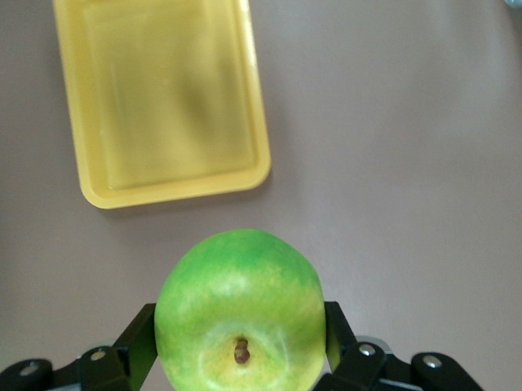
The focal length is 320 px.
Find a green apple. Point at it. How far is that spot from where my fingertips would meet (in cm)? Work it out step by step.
Where the fingertips would meet: pixel (242, 311), depth ≈ 16.4 cm
Green apple: pixel (240, 321), depth ≈ 12.5 cm
Ahead = object depth - fingertip depth = 12.5 - 16.4 = -3.9 cm
Right of the fingertips ≈ 0.2 cm
Down from the fingertips ≈ -1.0 cm
Total distance = sqrt(ahead^2 + right^2 + down^2) = sqrt((-3.9)^2 + 0.2^2 + (-1.0)^2) = 4.0 cm
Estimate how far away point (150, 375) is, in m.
0.456
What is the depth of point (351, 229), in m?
0.425
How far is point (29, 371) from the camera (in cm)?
9.8
